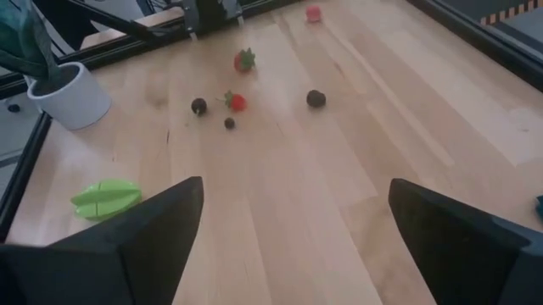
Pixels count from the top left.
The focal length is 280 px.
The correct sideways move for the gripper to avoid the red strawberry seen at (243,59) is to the right.
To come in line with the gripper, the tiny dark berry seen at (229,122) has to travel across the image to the right.
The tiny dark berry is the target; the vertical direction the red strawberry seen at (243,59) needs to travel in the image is down.
